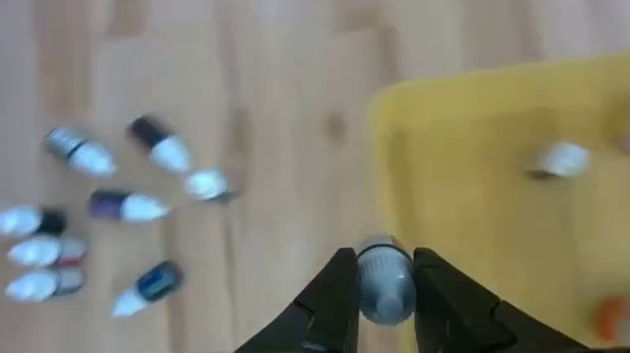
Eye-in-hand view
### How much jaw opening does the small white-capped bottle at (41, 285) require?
1.9 cm

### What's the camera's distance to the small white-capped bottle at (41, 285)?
24.7 cm

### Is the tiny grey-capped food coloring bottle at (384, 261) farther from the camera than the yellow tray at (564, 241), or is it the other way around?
The yellow tray

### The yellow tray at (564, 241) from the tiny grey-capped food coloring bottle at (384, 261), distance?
21.4 cm

